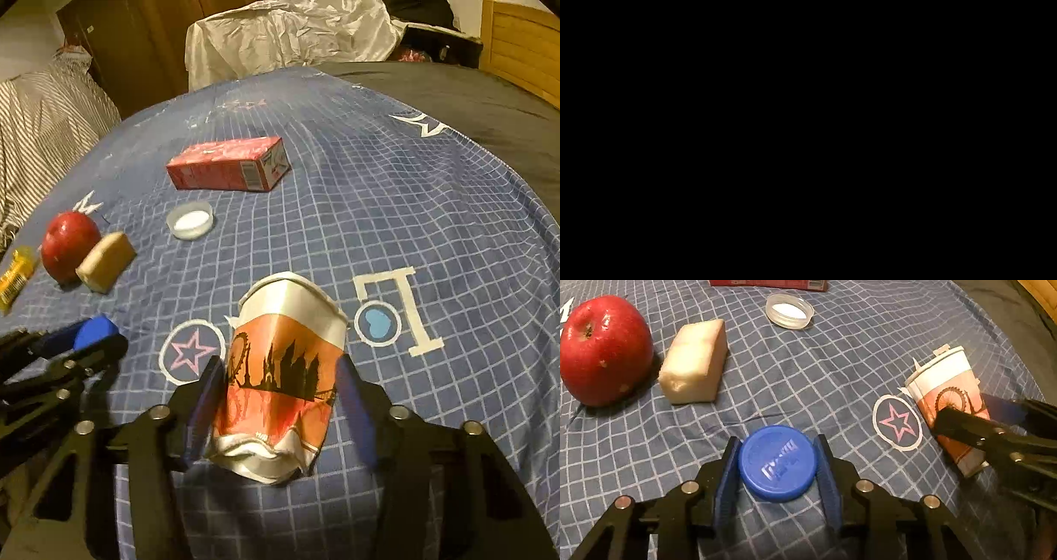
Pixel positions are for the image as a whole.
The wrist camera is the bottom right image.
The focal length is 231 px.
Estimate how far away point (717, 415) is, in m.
0.13
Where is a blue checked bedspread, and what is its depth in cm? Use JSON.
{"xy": [851, 351], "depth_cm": 17.0}
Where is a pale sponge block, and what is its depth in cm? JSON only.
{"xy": [696, 366], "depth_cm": 11.8}
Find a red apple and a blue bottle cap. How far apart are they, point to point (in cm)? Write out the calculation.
Red apple: at (603, 350), depth ≈ 10.7 cm
Blue bottle cap: at (777, 463), depth ≈ 10.0 cm
Offset in the image plane ≈ 11.8 cm
Depth offset = 10.7 - 10.0 = 0.7 cm
Total distance = sqrt(offset in the image plane^2 + depth offset^2) = sqrt(11.8^2 + 0.7^2) = 11.8 cm
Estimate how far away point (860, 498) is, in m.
0.07
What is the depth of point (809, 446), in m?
0.10
